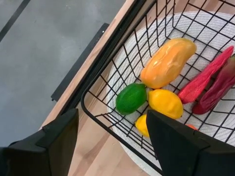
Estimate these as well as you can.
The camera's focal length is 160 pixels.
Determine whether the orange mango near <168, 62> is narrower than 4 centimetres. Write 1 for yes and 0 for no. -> 0
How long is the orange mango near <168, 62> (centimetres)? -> 11.4 centimetres.
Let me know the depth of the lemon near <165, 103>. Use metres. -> 0.282 metres.
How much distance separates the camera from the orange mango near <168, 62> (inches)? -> 11.2 inches.
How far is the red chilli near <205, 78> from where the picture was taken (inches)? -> 11.7 inches.
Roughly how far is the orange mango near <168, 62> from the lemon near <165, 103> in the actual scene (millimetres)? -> 73 millimetres.
